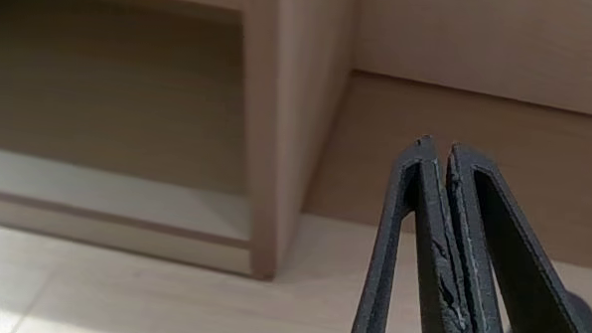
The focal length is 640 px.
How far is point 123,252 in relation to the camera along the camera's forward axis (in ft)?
3.052

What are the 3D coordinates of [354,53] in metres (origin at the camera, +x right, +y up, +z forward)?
(0.113, 0.214, 1.220)

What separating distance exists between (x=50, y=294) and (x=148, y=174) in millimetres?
199

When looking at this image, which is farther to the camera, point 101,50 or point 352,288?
point 101,50

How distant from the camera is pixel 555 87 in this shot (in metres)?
1.156

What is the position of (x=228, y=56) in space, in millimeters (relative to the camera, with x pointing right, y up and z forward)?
(-110, 190, 1142)

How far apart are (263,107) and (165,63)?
0.479 meters

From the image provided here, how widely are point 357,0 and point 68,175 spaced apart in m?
0.528

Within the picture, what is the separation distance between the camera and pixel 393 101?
1186mm

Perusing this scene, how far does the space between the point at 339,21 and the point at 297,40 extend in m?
0.276

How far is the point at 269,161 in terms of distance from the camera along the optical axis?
744 millimetres

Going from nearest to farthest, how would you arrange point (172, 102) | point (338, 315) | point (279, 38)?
point (279, 38)
point (338, 315)
point (172, 102)

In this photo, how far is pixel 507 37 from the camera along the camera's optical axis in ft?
3.669

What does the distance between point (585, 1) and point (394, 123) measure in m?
0.386

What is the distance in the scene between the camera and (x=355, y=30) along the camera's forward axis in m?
1.143

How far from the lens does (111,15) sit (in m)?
1.222

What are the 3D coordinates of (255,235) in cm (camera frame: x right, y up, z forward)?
(-4.8, -8.7, 83.5)

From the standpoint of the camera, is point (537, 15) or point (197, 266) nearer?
point (197, 266)

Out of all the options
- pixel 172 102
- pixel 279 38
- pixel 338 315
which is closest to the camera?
pixel 279 38

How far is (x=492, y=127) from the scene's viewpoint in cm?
113.6

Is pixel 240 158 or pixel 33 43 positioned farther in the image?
pixel 33 43

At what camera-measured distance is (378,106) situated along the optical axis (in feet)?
3.856

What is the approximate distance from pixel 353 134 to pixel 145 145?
0.347 m
